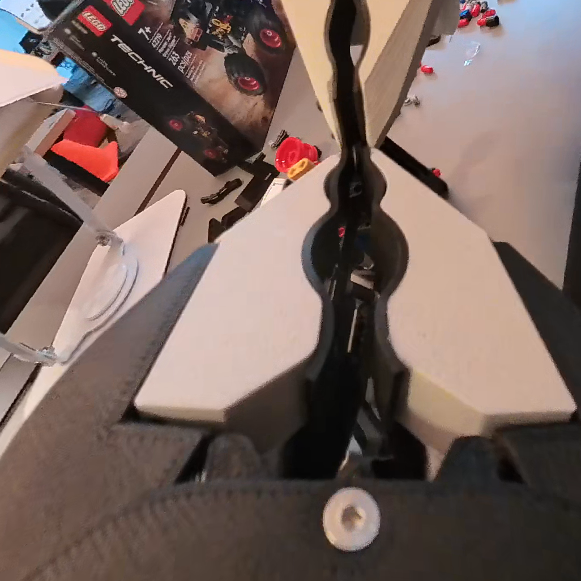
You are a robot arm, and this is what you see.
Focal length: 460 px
> What depth would a depth sensor at the camera report for point (472, 106) in millimetres? Format: JSON
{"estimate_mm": 277}
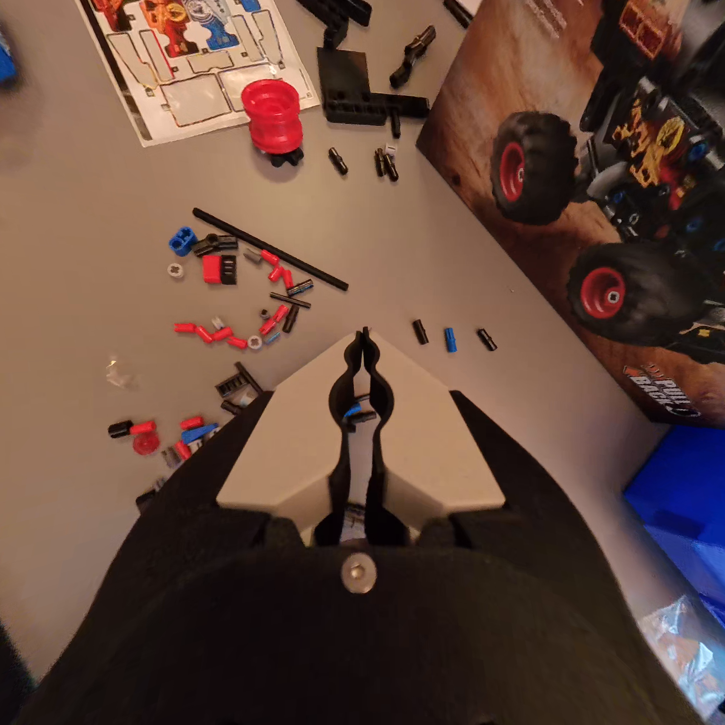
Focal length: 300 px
> What depth would a depth sensor at the camera report for the sticker sheet near (188, 67) in millimetres? Format: JSON
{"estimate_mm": 177}
